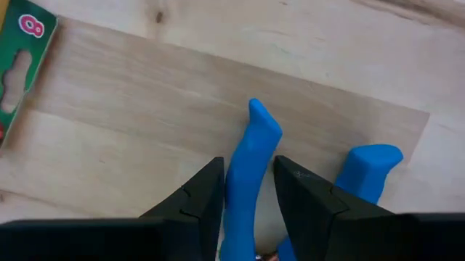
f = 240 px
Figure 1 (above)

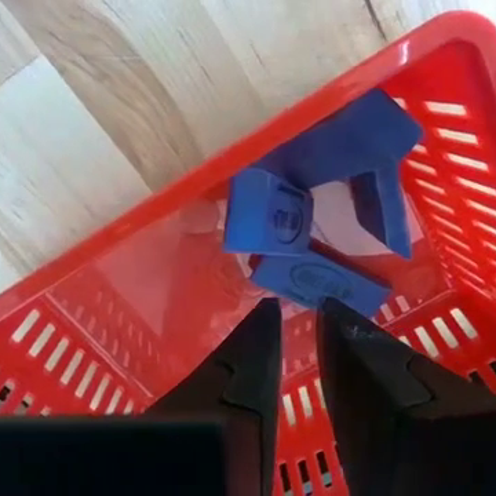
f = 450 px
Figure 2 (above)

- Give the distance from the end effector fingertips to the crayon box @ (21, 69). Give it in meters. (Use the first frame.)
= 0.111
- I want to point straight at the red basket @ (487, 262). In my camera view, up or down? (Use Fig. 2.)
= up
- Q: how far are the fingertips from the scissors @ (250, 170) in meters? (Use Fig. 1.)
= 0.009
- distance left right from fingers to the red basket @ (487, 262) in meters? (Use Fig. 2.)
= right by 0.045
